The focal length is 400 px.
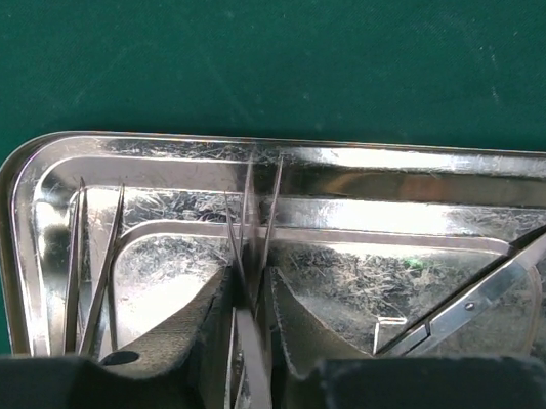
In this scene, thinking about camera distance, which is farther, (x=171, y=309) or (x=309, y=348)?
(x=171, y=309)

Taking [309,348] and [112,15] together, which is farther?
[112,15]

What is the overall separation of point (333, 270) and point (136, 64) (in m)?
0.10

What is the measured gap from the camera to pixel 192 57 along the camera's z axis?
0.14m

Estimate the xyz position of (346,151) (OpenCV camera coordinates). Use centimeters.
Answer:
(2.6, -1.9, 14.2)

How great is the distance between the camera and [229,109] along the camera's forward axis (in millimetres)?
141

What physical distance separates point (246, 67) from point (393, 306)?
4.17 inches

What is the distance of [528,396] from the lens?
31 mm

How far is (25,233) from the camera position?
0.511 feet

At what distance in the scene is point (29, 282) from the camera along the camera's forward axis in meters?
0.16

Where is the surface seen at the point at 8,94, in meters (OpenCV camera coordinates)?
(-0.096, -0.040, 0.144)

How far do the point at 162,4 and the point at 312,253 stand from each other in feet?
0.34

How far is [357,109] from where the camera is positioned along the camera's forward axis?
0.14 meters

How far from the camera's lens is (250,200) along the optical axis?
14.9 cm

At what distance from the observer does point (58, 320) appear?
166 millimetres

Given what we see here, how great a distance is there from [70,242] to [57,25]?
8.0 centimetres

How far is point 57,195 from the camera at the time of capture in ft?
0.50

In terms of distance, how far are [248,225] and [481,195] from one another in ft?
0.28

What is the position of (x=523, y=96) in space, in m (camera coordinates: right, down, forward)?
(0.086, -0.037, 0.135)

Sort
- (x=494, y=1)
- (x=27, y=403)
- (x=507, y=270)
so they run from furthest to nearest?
(x=507, y=270)
(x=494, y=1)
(x=27, y=403)

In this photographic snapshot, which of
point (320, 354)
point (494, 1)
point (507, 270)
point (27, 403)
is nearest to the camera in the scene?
point (27, 403)

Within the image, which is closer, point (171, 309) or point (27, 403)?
point (27, 403)
